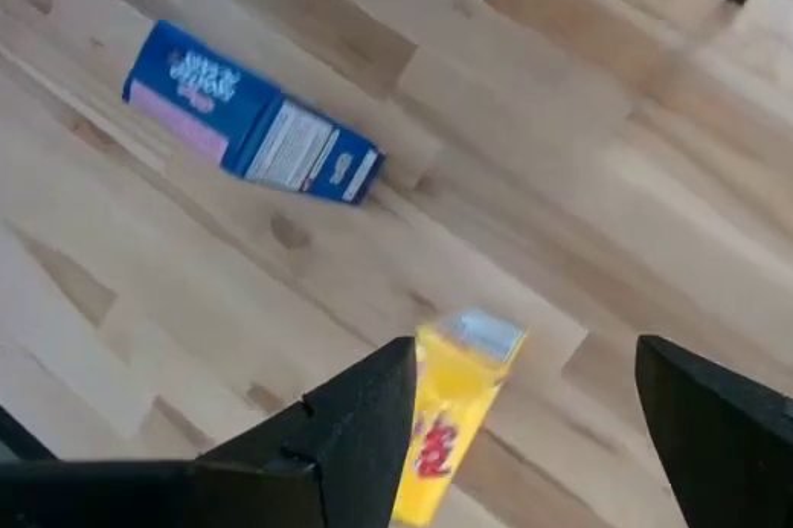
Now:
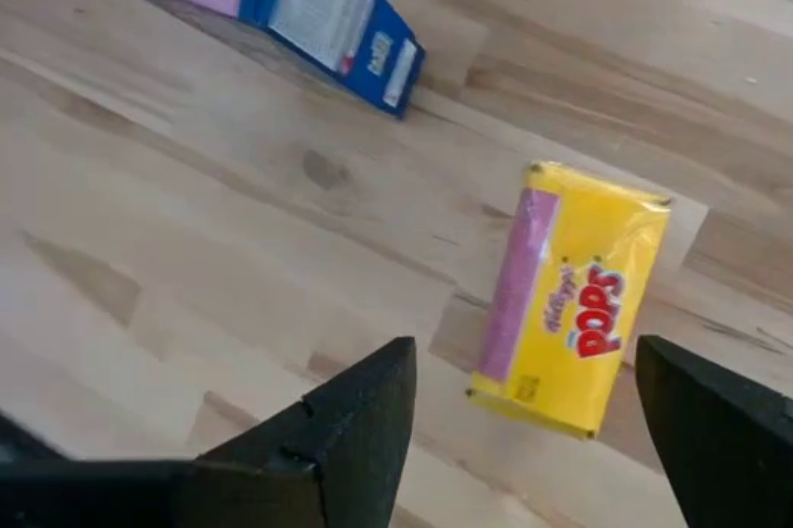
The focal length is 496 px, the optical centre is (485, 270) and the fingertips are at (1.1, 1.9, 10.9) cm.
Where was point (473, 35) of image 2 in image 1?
[429, 149]
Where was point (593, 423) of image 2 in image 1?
[423, 522]
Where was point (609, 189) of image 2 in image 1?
[463, 360]
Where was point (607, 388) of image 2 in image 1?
[436, 499]
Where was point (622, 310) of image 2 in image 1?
[454, 450]
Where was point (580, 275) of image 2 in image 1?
[429, 421]
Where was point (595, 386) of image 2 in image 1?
[426, 499]
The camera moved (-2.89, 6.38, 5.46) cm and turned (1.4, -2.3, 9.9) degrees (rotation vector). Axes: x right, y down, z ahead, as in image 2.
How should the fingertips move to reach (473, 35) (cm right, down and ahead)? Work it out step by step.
Match in image 1: (429, 149)
Lens distortion: small
Corrected for the turn = (429, 149) rotated by (-1.4, 2.3, -9.9) degrees = (431, 172)
Disparity in y = 172 - 35 = 137 px
Pixels from centre = 172 - 270 = -98 px
Depth = (focal length × move down - pixels from centre × move ahead) / disparity = (496 × 6.38 - (-98) × 5.46) / 137 = (3164.48 - (-535.08)) / 137 = 3699.56 / 137 = 27.0 cm
Right of the camera = (x - centre x) × depth / focal length = (473 - 485) × 27.0 / 496 = -0.7 cm
Down from the camera = (y - centre y) × depth / focal length = (35 - 270) × 27.0 / 496 = -12.8 cm
Offset = (right, down, depth) - fingertips = (-0.7, -12.8, 27.0) - (1.1, 1.9, 10.9) = (-1.8, -14.7, 16.1) cm
If I closed now, would that point be between the fingertips? no
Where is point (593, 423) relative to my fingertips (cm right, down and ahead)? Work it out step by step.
Match in image 1: (423, 522)
Lens distortion: small
Corrected for the turn = (423, 522) rotated by (-1.4, 2.3, -9.9) degrees = (488, 542)
Disparity in y = 542 - 423 = 119 px
Pixels from centre = 542 - 270 = 272 px
Depth = (focal length × move down - pixels from centre × move ahead) / disparity = (496 × 6.38 - 272 × 5.46) / 119 = (3164.48 - 1485.12) / 119 = 1679.36 / 119 = 14.1 cm
Right of the camera = (x - centre x) × depth / focal length = (593 - 485) × 14.1 / 496 = 3.1 cm
Down from the camera = (y - centre y) × depth / focal length = (423 - 270) × 14.1 / 496 = 4.3 cm
Offset = (right, down, depth) - fingertips = (3.1, 4.3, 14.1) - (1.1, 1.9, 10.9) = (2.0, 2.4, 3.2) cm
If I closed now, would that point be between the fingertips? no
